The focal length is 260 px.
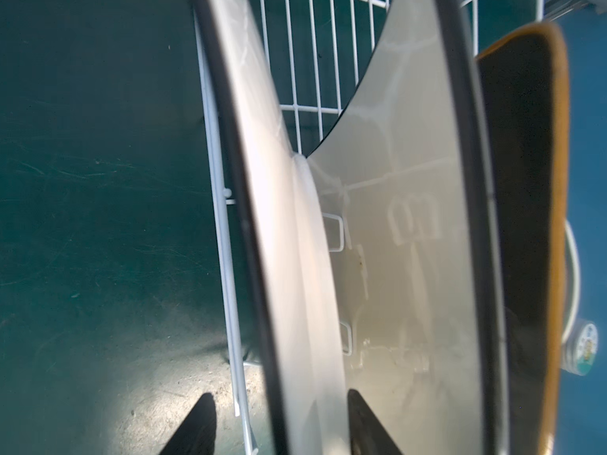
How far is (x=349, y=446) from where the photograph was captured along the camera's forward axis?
79mm

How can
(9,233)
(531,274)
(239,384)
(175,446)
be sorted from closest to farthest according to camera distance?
1. (175,446)
2. (531,274)
3. (239,384)
4. (9,233)

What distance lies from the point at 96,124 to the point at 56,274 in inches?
4.37

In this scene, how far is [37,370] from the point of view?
17.2cm

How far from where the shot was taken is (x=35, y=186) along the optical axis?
6.96 inches

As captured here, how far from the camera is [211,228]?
0.24 meters

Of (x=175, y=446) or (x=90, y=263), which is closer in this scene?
(x=175, y=446)

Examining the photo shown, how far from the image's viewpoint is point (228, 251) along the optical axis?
0.14 m

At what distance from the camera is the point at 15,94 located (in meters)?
0.17

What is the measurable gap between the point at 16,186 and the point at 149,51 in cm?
13.8

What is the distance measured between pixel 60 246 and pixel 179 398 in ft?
0.52

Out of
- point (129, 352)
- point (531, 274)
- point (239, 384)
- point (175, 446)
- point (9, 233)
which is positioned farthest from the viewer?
point (129, 352)

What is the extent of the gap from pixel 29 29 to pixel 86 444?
0.29 meters

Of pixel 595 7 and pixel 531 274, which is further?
pixel 595 7

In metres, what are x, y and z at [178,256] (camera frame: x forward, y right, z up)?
(0.225, -0.112, -0.025)

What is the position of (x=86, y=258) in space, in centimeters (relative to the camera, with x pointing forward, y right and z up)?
(19.0, -17.1, -2.3)

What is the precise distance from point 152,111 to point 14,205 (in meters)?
0.12

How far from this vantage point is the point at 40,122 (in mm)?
180

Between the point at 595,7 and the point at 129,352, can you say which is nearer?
the point at 129,352

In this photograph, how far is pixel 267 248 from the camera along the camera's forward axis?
6.1 cm

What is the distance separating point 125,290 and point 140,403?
94 mm

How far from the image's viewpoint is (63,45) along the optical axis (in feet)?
0.62

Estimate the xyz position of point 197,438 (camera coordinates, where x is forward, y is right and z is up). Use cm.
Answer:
(6.5, -2.9, -5.4)
